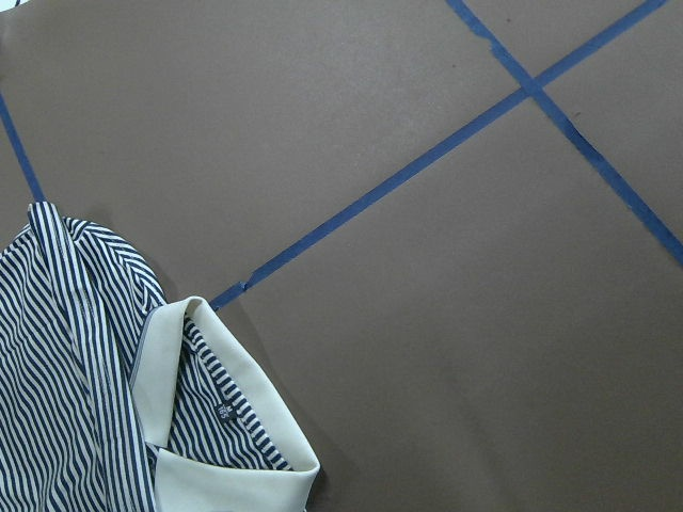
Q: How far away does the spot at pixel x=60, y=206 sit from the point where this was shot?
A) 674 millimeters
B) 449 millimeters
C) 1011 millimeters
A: B
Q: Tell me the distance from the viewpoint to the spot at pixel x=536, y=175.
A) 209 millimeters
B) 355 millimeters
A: B
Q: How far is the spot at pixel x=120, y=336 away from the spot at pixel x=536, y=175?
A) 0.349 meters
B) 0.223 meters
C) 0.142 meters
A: A
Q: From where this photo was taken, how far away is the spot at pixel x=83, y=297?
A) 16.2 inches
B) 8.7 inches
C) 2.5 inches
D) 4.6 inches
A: A
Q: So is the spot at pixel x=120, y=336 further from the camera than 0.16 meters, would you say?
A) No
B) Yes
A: B
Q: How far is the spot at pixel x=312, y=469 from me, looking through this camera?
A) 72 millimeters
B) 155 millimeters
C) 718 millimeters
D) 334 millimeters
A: D
